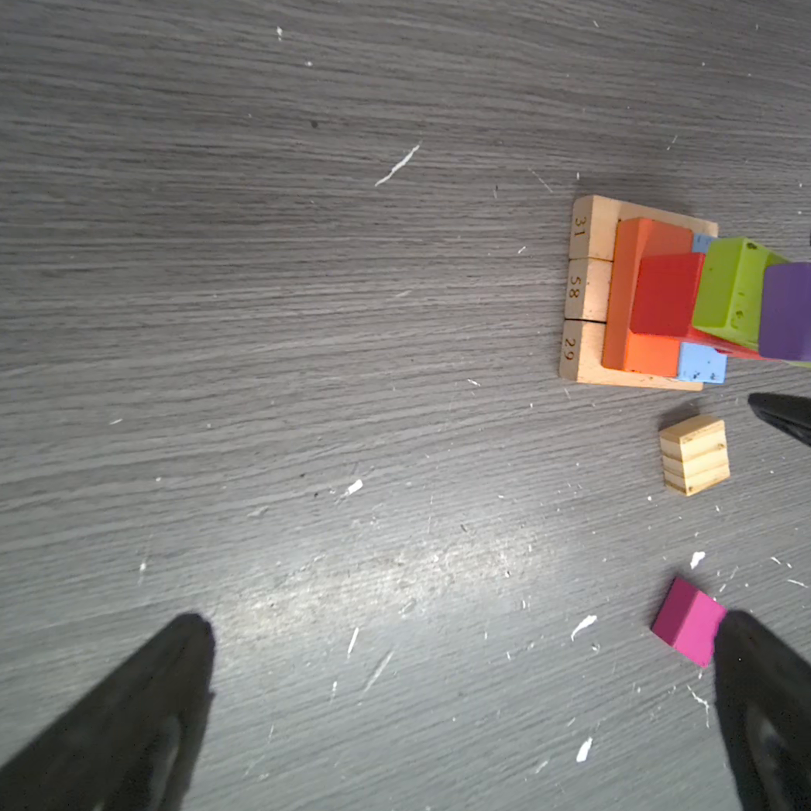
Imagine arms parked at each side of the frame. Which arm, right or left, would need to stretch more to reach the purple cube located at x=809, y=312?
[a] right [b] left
b
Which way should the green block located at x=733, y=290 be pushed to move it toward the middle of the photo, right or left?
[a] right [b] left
b
